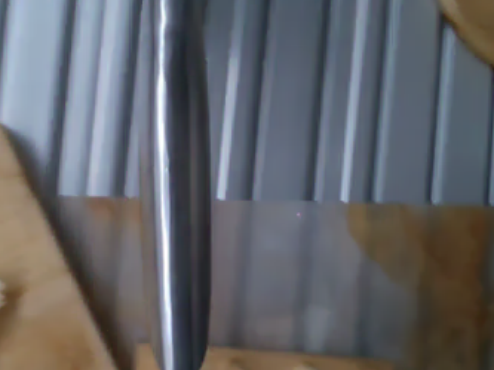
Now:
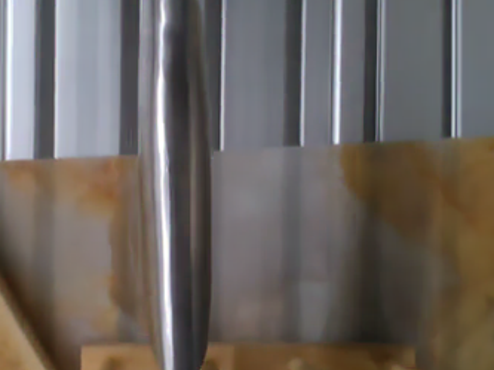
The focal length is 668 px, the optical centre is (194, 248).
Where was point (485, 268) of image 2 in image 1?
[452, 306]
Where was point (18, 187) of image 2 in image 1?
[97, 218]
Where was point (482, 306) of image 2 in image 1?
[448, 336]
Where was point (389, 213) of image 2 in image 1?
[380, 258]
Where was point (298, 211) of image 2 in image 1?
[310, 251]
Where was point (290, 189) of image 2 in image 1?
[305, 234]
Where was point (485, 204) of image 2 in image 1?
[455, 257]
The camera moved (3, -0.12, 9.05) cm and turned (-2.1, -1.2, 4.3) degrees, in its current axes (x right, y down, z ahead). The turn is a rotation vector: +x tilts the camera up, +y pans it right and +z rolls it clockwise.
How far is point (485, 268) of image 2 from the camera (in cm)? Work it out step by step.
In image 1: (452, 306)
Lens distortion: small
With the camera's turn undone = (452, 306) rotated by (2.1, 1.2, -4.3) degrees = (470, 262)
Disparity in x = 470 - 485 = -15 px
Pixels from centre = 470 - 194 = 276 px
Depth = (focal length * move right - pixels from centre * move ahead) / disparity = (668 * 3 - 276 * 9.05) / (-15) = (2004 - 2497.8) / (-15) = -493.8 / (-15) = 32.9 cm
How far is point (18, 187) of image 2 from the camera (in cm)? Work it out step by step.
In image 1: (97, 218)
Lens distortion: small
With the camera's turn undone = (97, 218) rotated by (2.1, 1.2, -4.3) degrees = (108, 200)
Disparity in x = 108 - 18 = 90 px
Pixels from centre = 108 - 194 = -86 px
Depth = (focal length * move right - pixels from centre * move ahead) / disparity = (668 * 3 - (-86) * 9.05) / 90 = (2004 - (-778.3)) / 90 = 2782.3 / 90 = 30.9 cm
